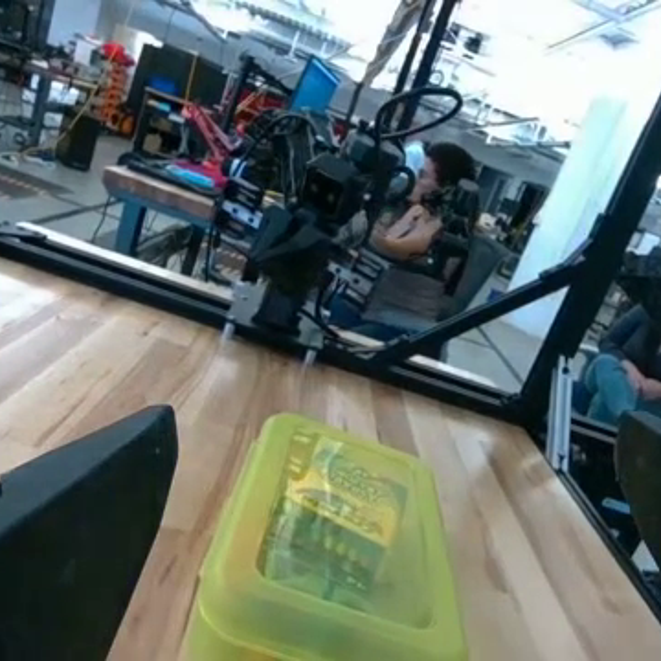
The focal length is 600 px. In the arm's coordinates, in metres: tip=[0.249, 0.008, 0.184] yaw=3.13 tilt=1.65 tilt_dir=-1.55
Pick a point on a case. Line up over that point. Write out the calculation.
Case: at (333, 542)
Spot straight below the gripper: below the image
Gap right in the image: about 0.027 m
Gap up in the image: about 0.183 m
Image right, in the arm's axes = (cos(yaw), sin(yaw)) = (cos(3.13), sin(3.13)) = (-1.000, 0.012)
Image up, in the arm's axes = (-sin(yaw), cos(yaw)) = (-0.012, -1.000)
Move = gap right * image right + gap up * image up = 0.027 * (-1.000, 0.012) + 0.183 * (-0.012, -1.000) = (-0.029, -0.183) m
Target = tip + move = (0.249, 0.008) + (-0.029, -0.183) = (0.220, -0.175) m
Length of the move = sqrt((-0.029)^2 + (-0.183)^2) = 0.185 m
Already lined up (within 0.02 m)? 0.185 >= 0.02, so no
